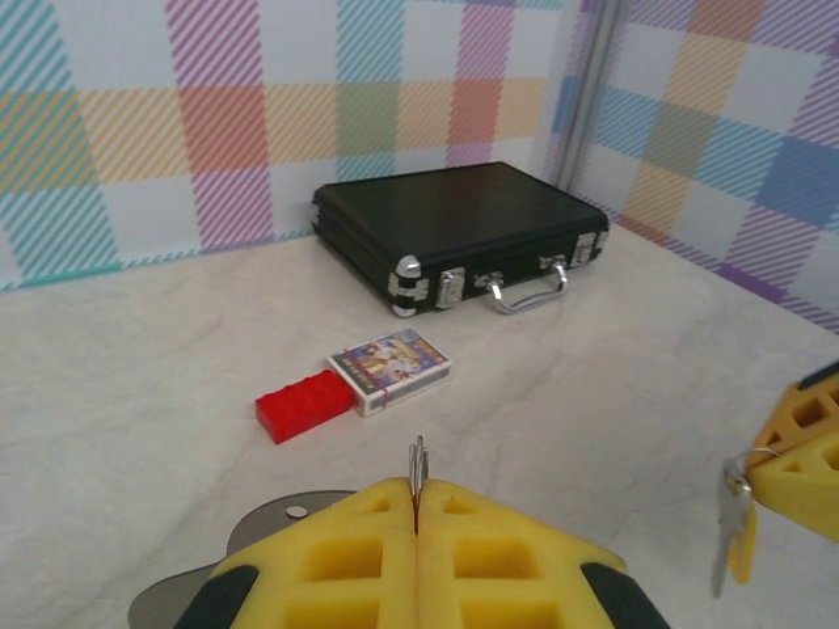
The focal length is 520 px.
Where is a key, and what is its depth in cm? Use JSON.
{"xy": [732, 488], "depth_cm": 18.2}
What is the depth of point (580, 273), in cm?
61.3
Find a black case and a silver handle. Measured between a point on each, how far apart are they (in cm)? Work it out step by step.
Black case: pixel (435, 239), depth ≈ 49.9 cm
Silver handle: pixel (507, 308), depth ≈ 52.0 cm
Offset in the image plane ≈ 9.9 cm
Depth offset = 52.0 - 49.9 = 2.1 cm
Total distance = √(offset in the image plane² + depth offset²) = √(9.9² + 2.1²) = 10.1 cm
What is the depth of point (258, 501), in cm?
32.3
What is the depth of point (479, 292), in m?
0.53
